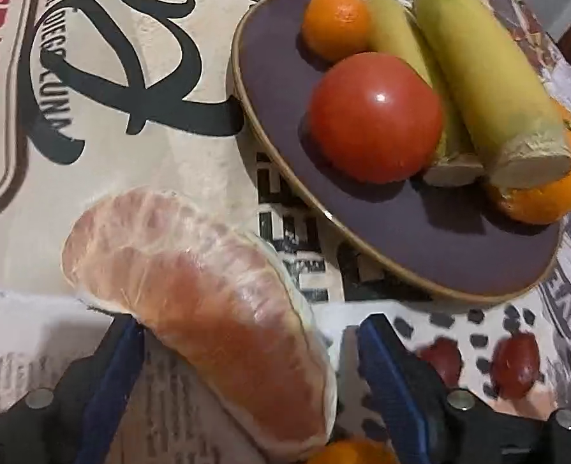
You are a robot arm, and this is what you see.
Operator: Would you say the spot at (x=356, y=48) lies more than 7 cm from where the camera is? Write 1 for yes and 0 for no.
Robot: 1
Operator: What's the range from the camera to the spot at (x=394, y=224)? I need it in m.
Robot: Looking through the camera, the spot at (x=394, y=224) is about 0.152 m away.
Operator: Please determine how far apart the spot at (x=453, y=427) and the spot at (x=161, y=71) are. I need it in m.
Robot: As the crow flies, the spot at (x=453, y=427) to the spot at (x=161, y=71) is 0.168 m.
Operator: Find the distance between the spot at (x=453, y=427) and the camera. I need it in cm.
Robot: The distance from the camera to the spot at (x=453, y=427) is 6.9 cm.
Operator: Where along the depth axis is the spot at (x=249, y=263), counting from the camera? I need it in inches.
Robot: The distance between the lens and the spot at (x=249, y=263) is 4.5 in.
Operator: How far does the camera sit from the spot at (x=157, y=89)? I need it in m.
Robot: In camera coordinates, the spot at (x=157, y=89) has a depth of 0.152 m.
